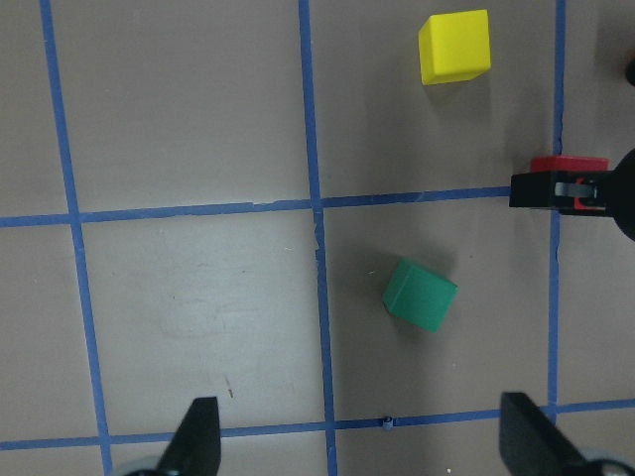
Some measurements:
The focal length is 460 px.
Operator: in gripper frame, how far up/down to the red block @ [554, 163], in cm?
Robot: up by 9.7 cm
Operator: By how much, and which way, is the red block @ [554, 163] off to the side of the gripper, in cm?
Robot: right by 19.3 cm
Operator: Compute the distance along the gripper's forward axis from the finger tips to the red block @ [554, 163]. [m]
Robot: 0.262 m
